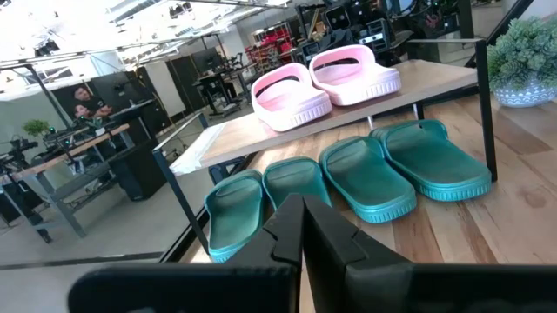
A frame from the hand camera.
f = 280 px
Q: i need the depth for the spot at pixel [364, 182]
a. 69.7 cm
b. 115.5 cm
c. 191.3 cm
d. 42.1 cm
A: d
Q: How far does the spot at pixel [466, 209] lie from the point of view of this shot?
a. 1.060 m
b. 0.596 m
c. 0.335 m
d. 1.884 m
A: c
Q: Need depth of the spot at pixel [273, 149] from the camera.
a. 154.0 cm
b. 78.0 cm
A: b
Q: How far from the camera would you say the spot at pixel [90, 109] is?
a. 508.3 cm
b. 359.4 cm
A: b
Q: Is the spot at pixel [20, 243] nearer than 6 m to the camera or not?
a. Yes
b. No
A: a
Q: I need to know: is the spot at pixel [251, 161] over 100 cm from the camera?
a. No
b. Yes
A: a
